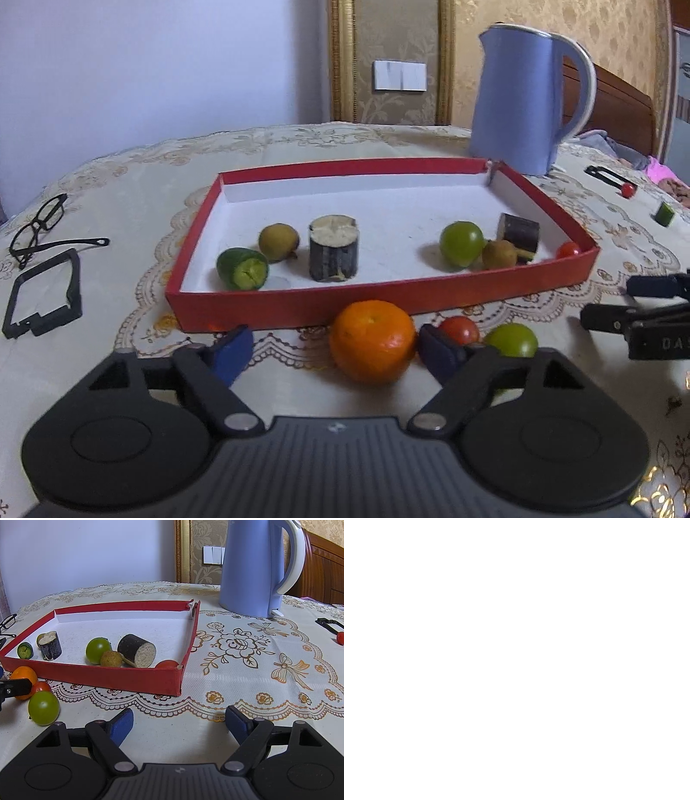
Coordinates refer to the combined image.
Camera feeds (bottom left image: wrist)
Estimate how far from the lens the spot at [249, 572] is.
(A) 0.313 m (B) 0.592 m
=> A
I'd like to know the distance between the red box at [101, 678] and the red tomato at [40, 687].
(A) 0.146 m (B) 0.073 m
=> B
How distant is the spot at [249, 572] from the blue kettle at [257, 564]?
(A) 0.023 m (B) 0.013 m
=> A
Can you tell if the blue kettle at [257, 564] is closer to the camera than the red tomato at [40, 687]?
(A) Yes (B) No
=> B
